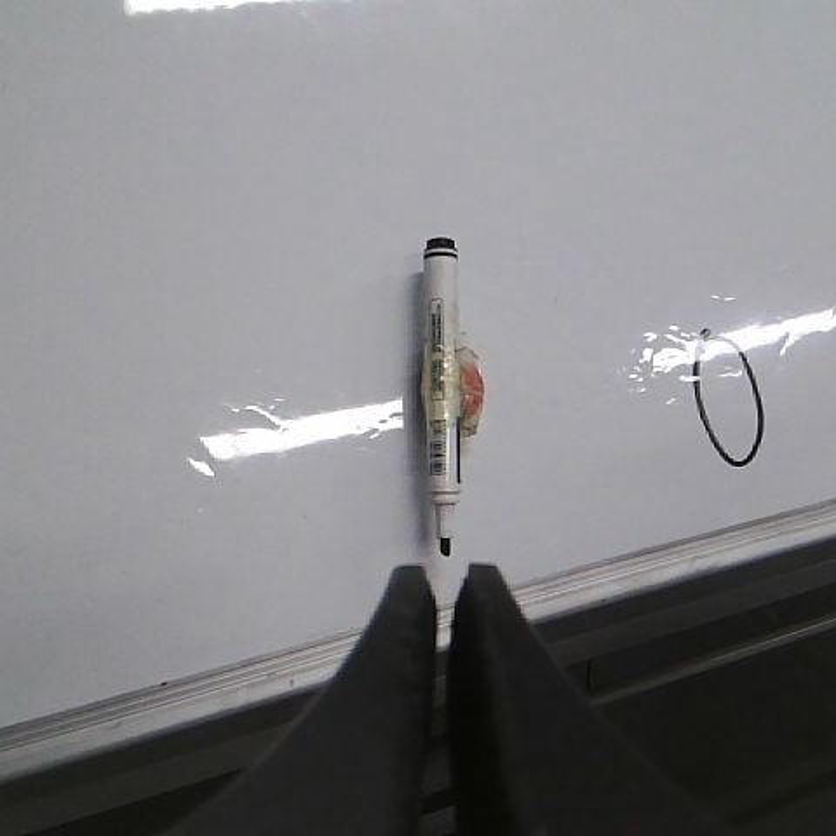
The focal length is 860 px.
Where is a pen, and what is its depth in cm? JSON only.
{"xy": [439, 256], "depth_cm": 37.4}
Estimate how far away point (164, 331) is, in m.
0.353
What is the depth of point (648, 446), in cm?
41.6
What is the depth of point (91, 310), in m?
0.345
